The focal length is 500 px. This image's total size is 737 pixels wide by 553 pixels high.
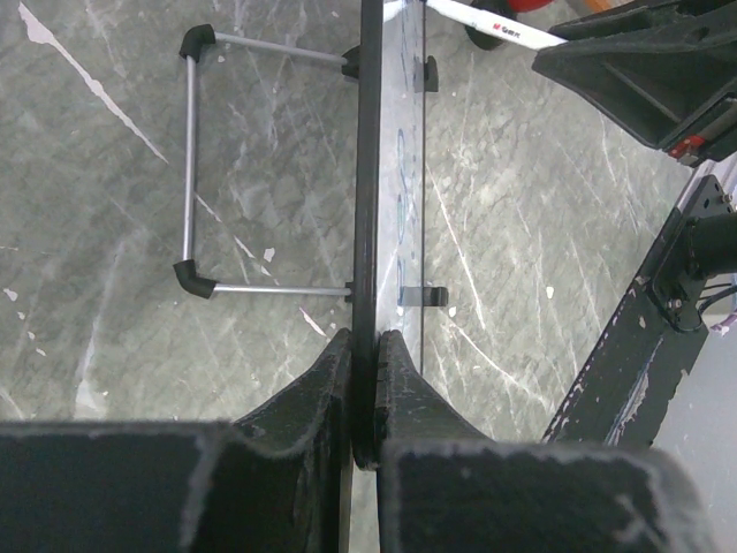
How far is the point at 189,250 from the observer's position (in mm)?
283

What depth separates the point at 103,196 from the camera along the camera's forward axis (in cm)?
26.6

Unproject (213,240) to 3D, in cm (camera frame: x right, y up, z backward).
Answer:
(-8.9, 2.1, -29.0)

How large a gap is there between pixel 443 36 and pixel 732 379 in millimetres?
493

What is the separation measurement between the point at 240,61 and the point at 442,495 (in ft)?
1.064

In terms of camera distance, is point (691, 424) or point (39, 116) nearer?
point (39, 116)

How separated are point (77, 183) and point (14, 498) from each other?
26.7 cm

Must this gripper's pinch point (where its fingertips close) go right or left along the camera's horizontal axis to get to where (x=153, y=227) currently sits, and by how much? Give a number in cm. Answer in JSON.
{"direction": "left", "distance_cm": 11.7}

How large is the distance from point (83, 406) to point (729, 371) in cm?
62.3

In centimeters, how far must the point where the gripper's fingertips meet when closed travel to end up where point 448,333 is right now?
22.2

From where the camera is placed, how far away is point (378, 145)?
117mm

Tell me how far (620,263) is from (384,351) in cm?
42.1

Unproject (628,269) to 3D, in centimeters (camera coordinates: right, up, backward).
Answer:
(25.5, 0.7, -47.4)

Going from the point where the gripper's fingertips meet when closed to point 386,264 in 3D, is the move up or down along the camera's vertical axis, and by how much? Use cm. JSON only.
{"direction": "up", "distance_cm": 2.2}

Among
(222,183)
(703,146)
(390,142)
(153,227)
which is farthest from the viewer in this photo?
(222,183)

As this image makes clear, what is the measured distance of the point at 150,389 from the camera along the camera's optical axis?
266mm

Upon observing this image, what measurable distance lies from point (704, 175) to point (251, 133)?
53.3 centimetres

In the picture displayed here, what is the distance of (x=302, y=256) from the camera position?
315 mm

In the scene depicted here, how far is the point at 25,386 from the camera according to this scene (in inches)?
9.48

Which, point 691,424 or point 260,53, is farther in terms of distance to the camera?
point 691,424

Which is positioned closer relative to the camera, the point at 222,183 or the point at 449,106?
the point at 222,183

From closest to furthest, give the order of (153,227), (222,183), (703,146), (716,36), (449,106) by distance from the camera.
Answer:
1. (716,36)
2. (703,146)
3. (153,227)
4. (222,183)
5. (449,106)

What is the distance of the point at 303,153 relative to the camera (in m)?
0.323

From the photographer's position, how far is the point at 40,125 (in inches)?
10.06

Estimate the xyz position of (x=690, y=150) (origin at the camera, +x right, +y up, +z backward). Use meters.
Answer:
(0.163, 0.064, -0.243)

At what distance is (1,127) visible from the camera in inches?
9.76

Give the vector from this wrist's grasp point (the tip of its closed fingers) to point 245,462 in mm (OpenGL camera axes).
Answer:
(-11, 3, 108)
